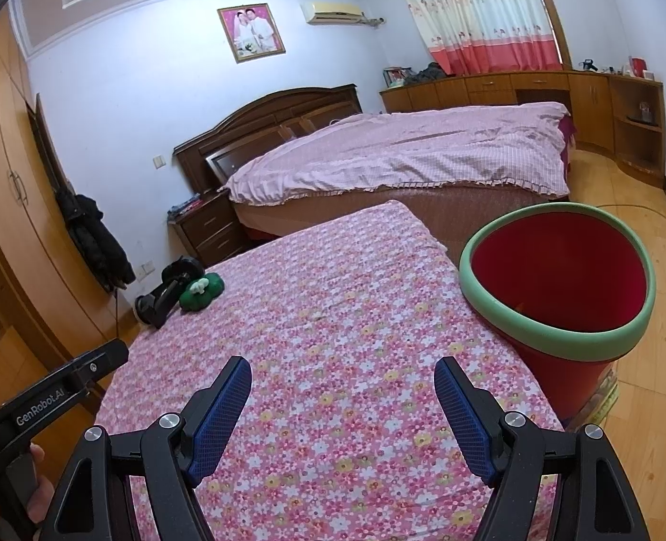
Input: what is distance of the red bin to the camera
Use cm. Tell me briefly. Answer absent if you can't see it.
Output: Its depth is about 34.8 centimetres.
Input: Under 63 centimetres from the camera, the point at (265,280)? Write 1 for yes and 0 for no.
Output: 1
Input: Which one is less deep in the scene, the point at (302,112) or the point at (435,156)? Tell me briefly.
Output: Closer: the point at (435,156)
